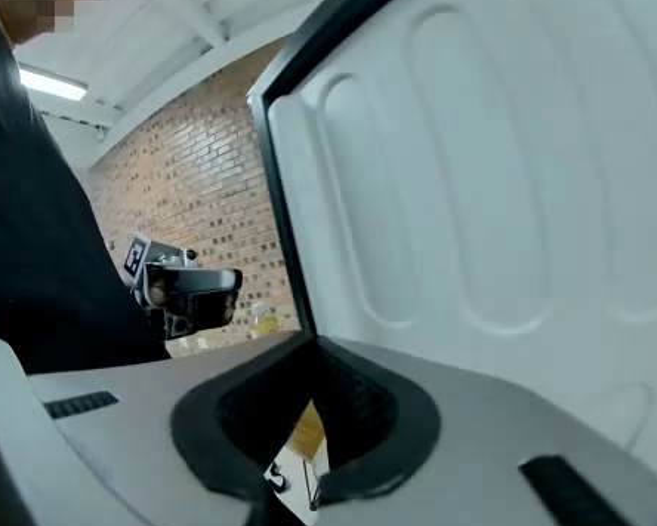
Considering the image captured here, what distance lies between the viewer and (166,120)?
1417 mm

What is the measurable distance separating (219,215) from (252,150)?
21.10 inches

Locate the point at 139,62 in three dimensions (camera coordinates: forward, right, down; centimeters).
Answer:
(109.6, -173.4, -174.0)

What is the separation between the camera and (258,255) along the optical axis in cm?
149.3

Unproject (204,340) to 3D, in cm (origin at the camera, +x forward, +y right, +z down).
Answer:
(178.9, -105.9, 70.8)

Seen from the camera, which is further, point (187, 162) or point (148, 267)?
point (187, 162)

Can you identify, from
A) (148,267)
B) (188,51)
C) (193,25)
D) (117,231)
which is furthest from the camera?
(117,231)

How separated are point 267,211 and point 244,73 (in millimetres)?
1086

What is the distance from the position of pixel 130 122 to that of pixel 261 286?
220.5cm

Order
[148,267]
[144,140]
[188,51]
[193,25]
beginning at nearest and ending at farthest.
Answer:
[148,267], [193,25], [188,51], [144,140]

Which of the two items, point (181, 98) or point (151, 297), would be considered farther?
point (181, 98)

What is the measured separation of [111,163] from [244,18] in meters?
2.093

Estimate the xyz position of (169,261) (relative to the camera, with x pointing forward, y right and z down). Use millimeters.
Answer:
(288, -235, 6)

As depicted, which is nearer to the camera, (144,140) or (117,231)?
(144,140)

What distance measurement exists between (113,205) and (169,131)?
117.2 centimetres

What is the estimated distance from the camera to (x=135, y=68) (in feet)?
3.728

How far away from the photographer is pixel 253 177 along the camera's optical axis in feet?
4.513

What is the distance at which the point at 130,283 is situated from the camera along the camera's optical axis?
26.1 cm

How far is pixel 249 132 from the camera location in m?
1.307

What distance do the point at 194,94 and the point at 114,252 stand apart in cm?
192.9

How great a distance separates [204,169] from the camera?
56.76 inches

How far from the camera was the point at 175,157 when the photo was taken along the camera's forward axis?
1476 mm

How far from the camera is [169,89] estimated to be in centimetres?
133.7
